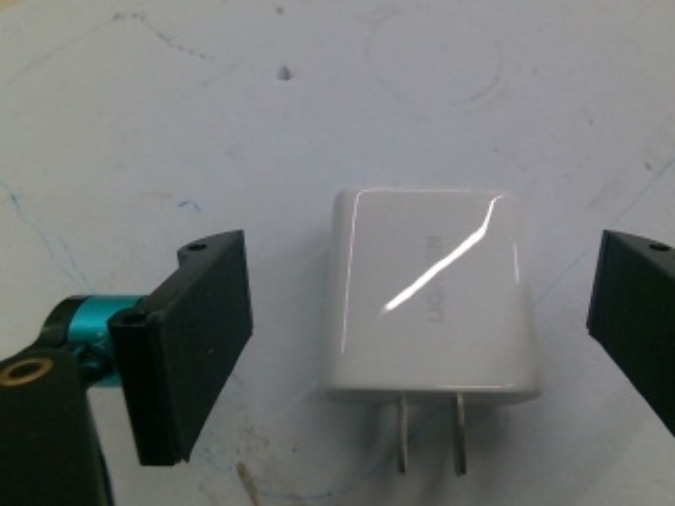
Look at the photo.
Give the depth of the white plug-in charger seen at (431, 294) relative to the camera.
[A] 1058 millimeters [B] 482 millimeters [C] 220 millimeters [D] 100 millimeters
D
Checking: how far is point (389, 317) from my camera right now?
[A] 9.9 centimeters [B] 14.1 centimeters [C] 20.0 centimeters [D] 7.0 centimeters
A
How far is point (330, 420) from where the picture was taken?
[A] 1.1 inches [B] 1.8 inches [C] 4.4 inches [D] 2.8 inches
C
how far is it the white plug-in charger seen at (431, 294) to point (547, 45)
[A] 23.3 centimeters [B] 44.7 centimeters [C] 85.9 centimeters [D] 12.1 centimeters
D
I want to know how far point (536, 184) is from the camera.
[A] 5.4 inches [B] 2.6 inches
A
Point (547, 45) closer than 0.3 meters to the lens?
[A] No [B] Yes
B
